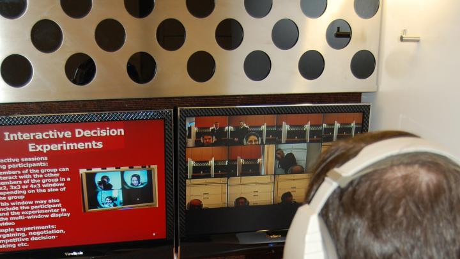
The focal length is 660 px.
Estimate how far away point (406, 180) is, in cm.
99.8
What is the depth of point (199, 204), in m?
1.69
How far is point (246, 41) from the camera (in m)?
1.70
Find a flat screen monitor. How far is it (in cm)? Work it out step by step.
Pixel: (254, 163)
Edge pixels: (179, 203), (369, 105)
Span in pixels = sqrt((369 - 179)**2 + (203 - 105)**2) = 214 px
Physical span ~ 55.0 cm
Depth = focal length * physical span / span in pixels = 660 * 55.0 / 214 = 169.6 cm
